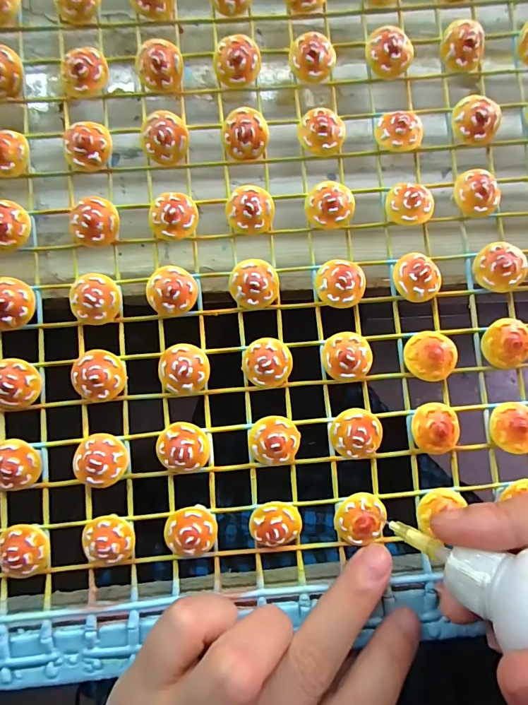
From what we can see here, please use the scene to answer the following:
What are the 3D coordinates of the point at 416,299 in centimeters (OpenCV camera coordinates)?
(6.2, -2.2, 16.4)

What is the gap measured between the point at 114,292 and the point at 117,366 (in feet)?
0.095

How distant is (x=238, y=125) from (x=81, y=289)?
9.2 cm

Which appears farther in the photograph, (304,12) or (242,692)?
(304,12)

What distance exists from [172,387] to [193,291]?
3.9 centimetres

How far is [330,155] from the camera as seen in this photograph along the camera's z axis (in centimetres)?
17.1

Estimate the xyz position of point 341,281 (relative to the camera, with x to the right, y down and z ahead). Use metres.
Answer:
(0.031, -0.028, 0.159)

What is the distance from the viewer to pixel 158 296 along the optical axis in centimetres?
16.0

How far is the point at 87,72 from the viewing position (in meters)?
0.163

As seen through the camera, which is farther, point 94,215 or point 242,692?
point 94,215

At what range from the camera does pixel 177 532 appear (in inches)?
5.98

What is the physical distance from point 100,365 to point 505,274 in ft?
0.540

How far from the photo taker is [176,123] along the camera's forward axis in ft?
0.537

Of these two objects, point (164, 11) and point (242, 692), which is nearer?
point (242, 692)

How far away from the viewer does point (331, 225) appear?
0.167 metres

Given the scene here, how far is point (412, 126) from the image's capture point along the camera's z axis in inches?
6.57

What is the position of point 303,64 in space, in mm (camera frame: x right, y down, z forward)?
(16, -120, 169)

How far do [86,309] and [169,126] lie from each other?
81mm

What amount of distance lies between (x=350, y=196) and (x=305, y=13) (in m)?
0.085

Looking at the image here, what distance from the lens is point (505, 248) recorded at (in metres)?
0.165

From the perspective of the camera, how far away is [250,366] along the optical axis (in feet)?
0.529
